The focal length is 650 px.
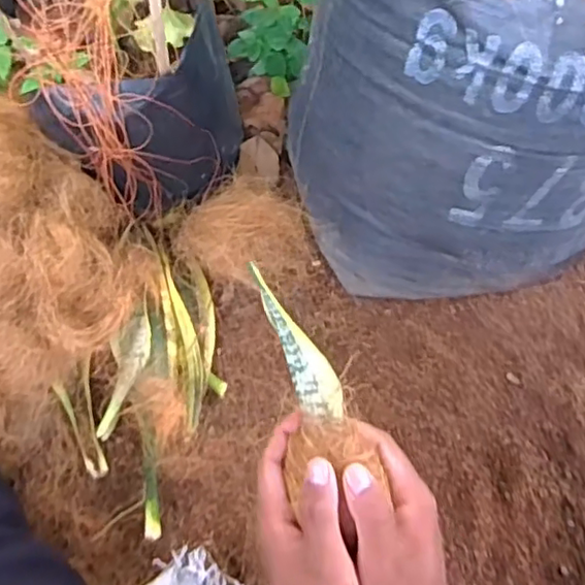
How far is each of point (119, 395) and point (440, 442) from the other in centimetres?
32.4

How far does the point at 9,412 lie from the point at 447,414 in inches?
17.03

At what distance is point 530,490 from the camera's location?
2.143 ft

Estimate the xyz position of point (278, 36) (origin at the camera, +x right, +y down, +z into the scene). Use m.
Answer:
(-0.017, -0.306, 0.751)

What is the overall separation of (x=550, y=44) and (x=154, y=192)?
1.360ft

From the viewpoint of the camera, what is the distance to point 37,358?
1.922 feet

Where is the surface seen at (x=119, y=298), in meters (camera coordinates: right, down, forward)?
(-0.166, 0.006, 0.612)

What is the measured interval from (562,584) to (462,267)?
0.304m

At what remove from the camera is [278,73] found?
792 millimetres

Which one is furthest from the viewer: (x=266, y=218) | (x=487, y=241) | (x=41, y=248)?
(x=266, y=218)

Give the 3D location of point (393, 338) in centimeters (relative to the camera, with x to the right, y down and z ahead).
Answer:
(10.9, 4.9, 71.7)

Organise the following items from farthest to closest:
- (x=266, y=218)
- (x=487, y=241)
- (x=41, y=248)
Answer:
(x=266, y=218)
(x=487, y=241)
(x=41, y=248)

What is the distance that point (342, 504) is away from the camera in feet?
1.316

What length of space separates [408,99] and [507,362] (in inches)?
12.53

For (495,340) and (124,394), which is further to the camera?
(495,340)

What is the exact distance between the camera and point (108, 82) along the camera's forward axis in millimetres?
571

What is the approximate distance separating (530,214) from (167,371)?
37.7 cm

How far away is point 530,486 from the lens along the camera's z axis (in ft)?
2.147

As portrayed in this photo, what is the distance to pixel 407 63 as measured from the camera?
51.4 centimetres

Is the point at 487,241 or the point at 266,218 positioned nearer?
the point at 487,241

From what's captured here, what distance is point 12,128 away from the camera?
624 millimetres

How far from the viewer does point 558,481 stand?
25.91 inches
